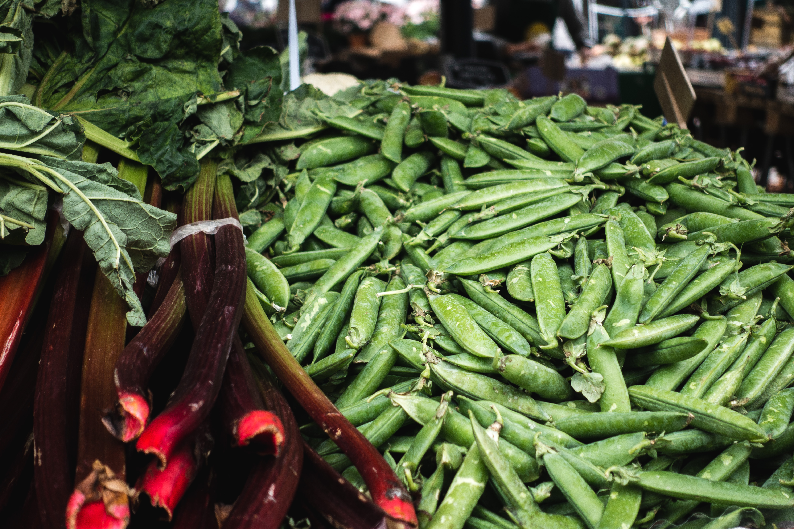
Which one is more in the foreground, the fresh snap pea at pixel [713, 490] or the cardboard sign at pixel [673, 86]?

The fresh snap pea.

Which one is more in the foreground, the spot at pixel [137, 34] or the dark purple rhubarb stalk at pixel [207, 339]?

The dark purple rhubarb stalk at pixel [207, 339].

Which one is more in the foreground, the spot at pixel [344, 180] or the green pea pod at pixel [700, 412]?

The green pea pod at pixel [700, 412].

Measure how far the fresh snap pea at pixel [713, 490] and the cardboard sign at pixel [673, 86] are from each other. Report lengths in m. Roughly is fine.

About 0.51 meters.

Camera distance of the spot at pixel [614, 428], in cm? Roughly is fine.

About 37 centimeters.

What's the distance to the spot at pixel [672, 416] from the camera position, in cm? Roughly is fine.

About 36 centimeters.

